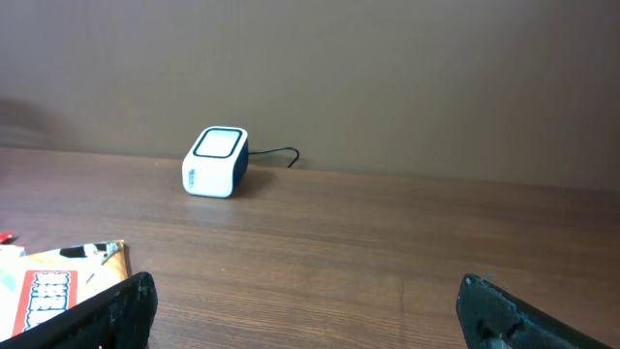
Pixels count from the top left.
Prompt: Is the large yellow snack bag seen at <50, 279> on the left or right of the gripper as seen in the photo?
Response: left

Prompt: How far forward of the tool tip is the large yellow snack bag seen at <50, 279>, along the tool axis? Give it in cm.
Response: 15.6 centimetres

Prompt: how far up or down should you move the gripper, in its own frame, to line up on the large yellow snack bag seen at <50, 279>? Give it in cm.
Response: down 14.6 centimetres

